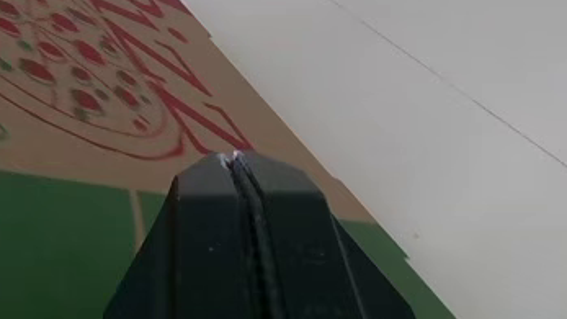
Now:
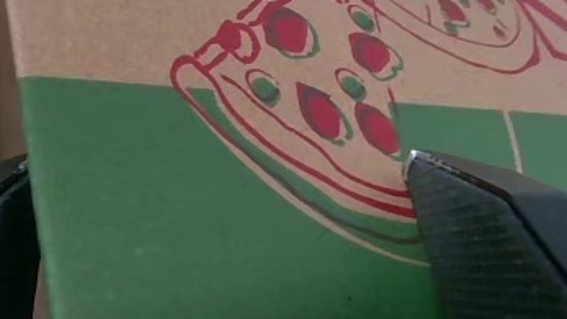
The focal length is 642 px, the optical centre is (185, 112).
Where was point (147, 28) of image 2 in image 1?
out of view
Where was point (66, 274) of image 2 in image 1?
out of view
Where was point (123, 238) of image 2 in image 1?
out of view
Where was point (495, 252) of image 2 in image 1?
on the gripper
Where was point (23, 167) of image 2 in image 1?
on the gripper
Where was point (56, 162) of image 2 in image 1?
out of view
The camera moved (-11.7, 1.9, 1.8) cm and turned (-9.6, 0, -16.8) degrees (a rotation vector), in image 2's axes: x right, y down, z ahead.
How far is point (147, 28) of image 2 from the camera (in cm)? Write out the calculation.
Match in image 1: out of view, so can't triangulate
Depth ≈ 10.4 cm
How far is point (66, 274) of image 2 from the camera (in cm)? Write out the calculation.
Match in image 1: out of view, so can't triangulate
Depth ≈ 7.5 cm
